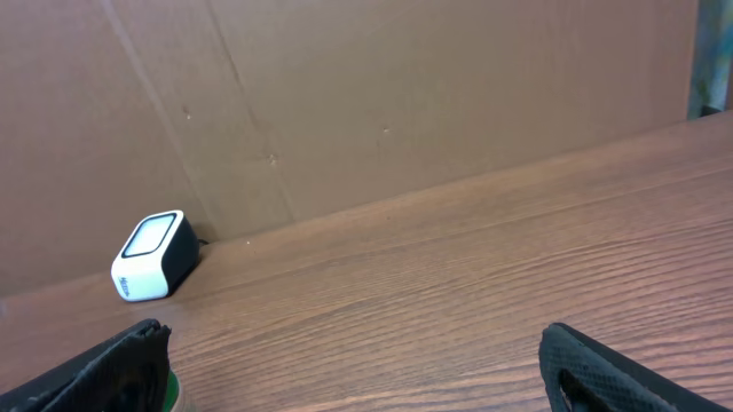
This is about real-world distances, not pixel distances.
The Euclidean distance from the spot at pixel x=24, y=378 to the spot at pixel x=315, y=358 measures 39.6 centimeters.
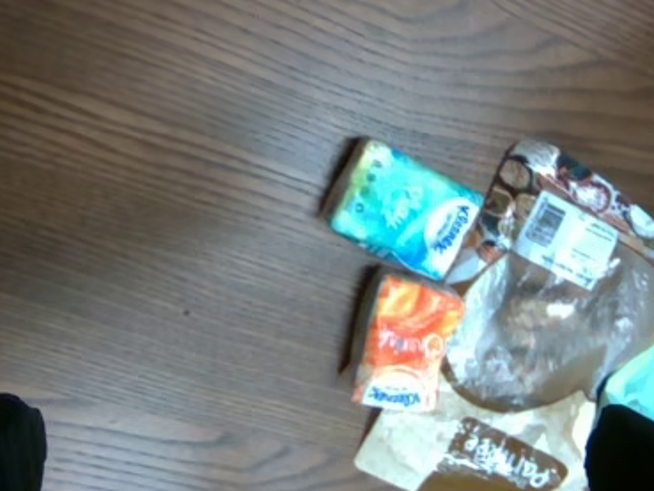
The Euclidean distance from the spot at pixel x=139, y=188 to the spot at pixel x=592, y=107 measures 27.1 centimeters.
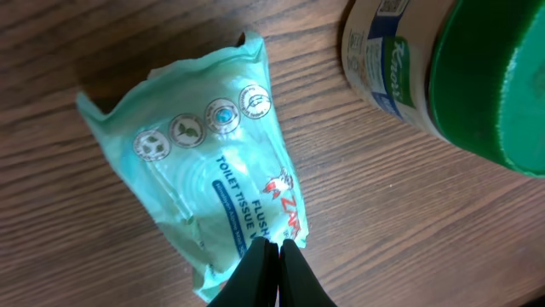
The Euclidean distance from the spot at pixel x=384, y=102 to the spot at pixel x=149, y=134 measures 9.3 centimeters.
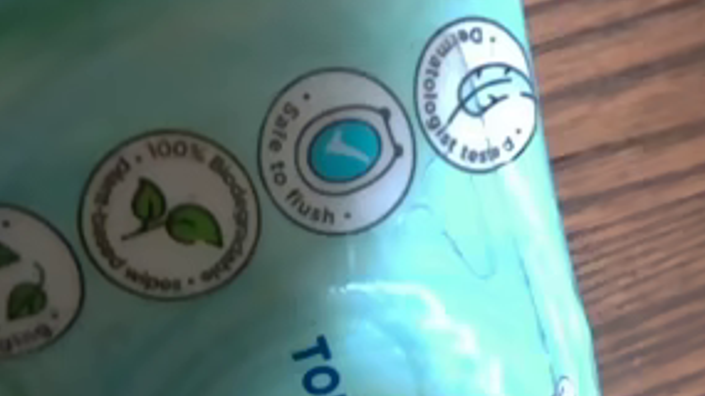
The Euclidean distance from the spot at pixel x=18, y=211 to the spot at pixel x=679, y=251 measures 8.5 centimeters.
